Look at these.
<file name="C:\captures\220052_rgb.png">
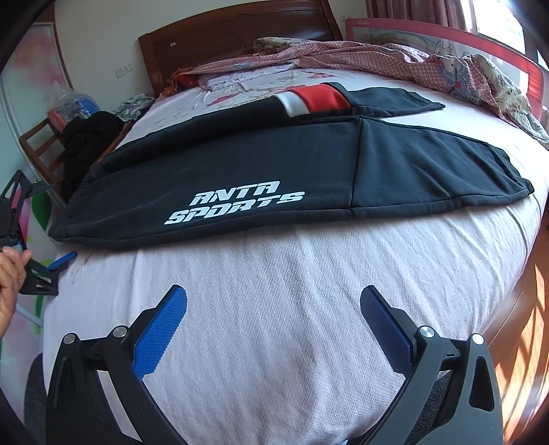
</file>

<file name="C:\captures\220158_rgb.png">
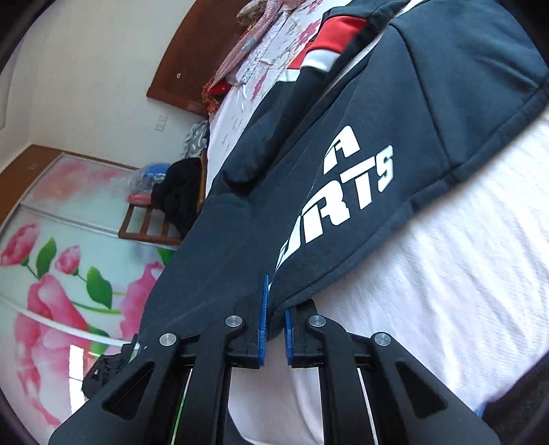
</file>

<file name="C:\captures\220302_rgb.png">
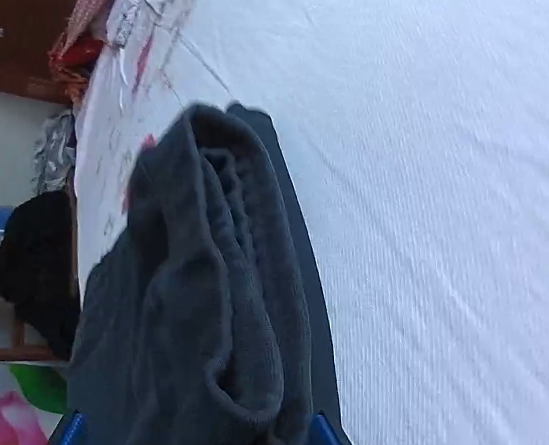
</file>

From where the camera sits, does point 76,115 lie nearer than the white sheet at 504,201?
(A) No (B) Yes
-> A
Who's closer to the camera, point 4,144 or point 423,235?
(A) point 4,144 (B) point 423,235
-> B
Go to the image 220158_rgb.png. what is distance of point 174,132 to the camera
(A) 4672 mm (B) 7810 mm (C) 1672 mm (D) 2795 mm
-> C
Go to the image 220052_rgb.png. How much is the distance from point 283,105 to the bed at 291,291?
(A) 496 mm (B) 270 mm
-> B
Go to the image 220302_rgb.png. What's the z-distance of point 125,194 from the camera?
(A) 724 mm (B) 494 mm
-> B
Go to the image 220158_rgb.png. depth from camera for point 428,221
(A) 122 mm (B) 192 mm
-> A
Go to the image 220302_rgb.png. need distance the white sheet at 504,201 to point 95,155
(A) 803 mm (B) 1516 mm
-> A
